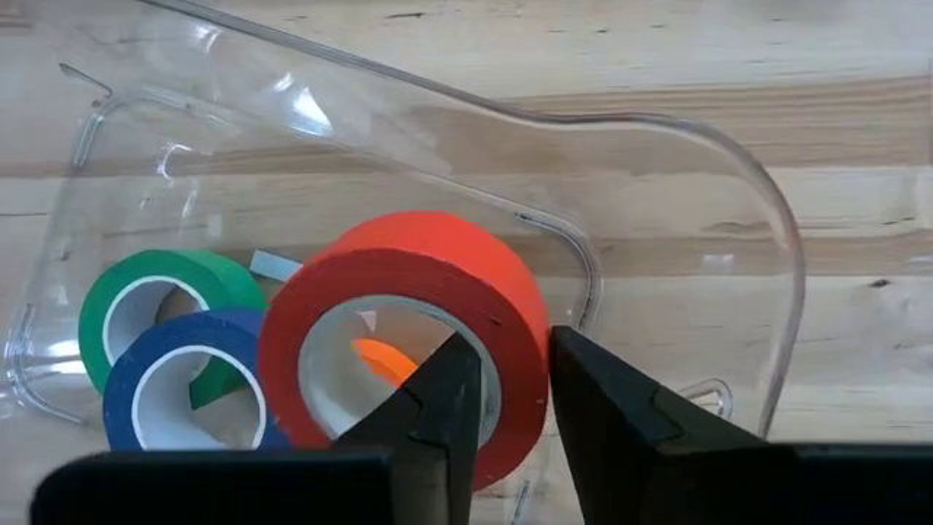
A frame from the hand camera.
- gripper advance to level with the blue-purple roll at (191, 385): 4.8 cm
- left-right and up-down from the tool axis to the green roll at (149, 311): Left: 14.2 cm, then down: 2.9 cm
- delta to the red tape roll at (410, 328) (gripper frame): Left: 3.7 cm, then down: 3.8 cm, then forward: 7.6 cm
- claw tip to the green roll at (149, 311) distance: 16.3 cm
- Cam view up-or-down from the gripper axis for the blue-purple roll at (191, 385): Down
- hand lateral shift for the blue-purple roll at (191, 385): Left: 11.4 cm
